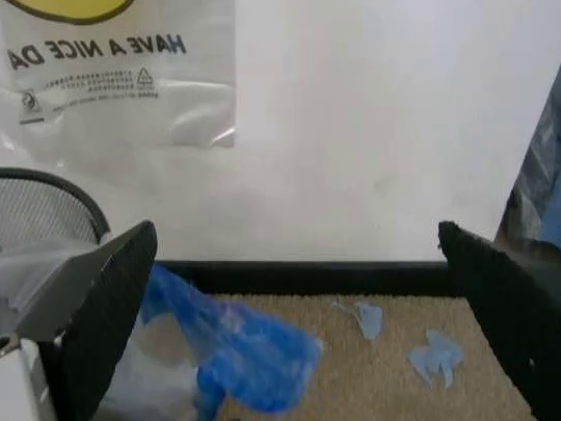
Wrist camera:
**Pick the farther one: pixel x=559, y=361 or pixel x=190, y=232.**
pixel x=190, y=232

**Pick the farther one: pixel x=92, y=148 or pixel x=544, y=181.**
pixel x=544, y=181

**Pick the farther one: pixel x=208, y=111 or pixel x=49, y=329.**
pixel x=208, y=111

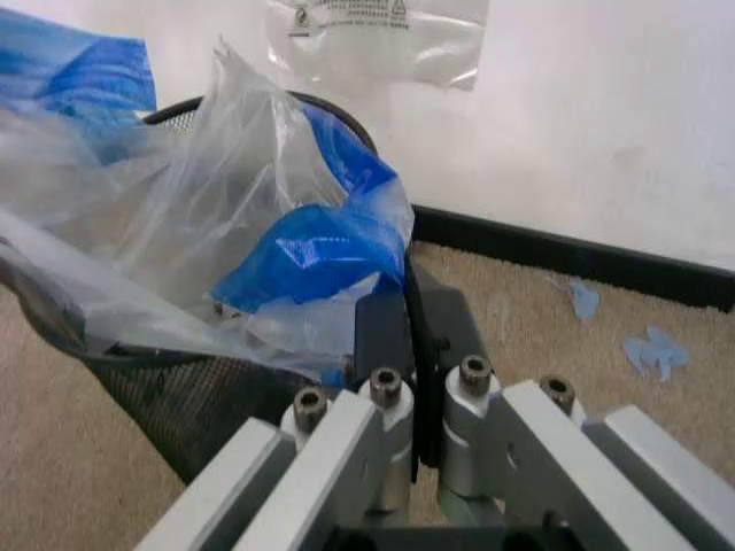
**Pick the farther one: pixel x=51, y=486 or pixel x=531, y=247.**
pixel x=531, y=247

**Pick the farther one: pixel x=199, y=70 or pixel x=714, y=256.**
pixel x=199, y=70

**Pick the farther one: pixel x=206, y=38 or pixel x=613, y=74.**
pixel x=206, y=38

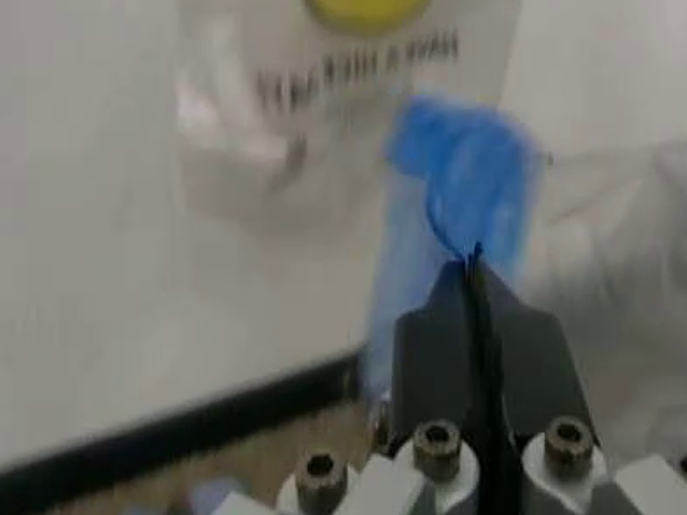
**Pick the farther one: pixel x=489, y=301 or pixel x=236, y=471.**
pixel x=236, y=471

